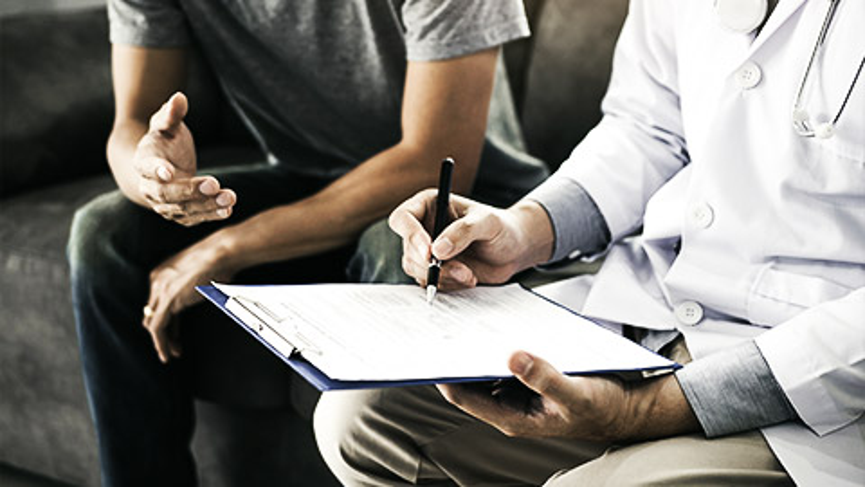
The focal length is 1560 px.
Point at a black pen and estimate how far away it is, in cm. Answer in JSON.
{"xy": [440, 224], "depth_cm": 134.3}
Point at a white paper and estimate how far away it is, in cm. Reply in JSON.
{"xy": [429, 332], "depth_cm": 125.3}
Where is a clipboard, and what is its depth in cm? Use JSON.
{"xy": [327, 383], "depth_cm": 113.5}
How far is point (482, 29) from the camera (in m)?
1.628
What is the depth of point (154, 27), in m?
1.821
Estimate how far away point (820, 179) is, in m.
1.305
